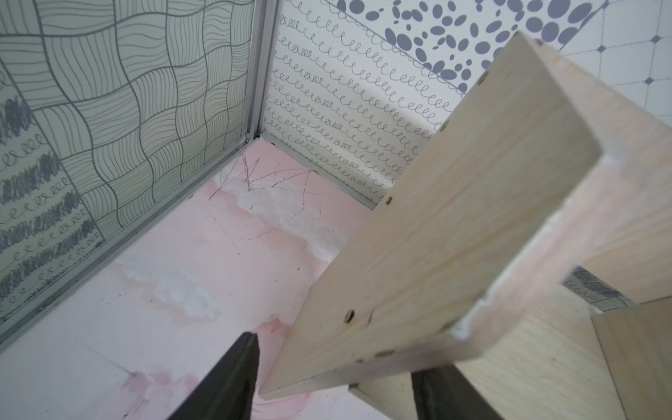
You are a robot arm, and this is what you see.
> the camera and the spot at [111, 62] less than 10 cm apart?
nope
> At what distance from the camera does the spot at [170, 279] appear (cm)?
32.4 cm
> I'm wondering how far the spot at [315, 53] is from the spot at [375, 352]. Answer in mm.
451 mm
